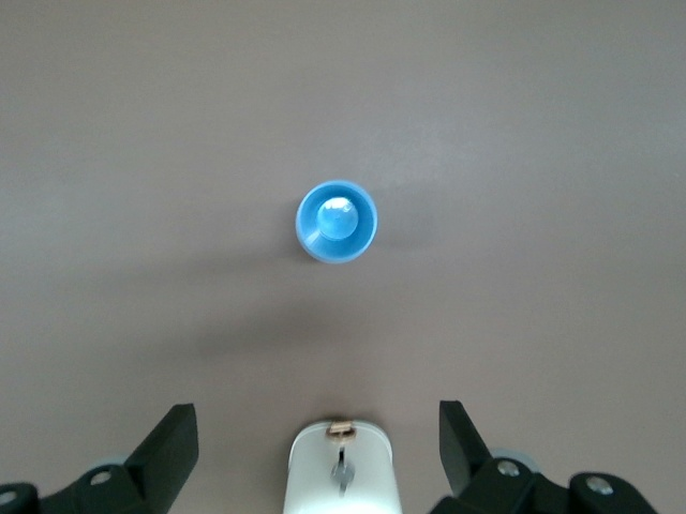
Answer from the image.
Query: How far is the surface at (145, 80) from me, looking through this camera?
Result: 50.8 cm.
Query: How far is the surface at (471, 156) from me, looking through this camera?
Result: 52.4 cm.
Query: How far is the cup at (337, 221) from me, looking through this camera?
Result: 52.4 cm.
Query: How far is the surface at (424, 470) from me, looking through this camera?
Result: 57.8 cm.
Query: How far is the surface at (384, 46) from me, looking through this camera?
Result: 50.6 cm.
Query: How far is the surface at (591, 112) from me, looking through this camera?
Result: 51.7 cm.
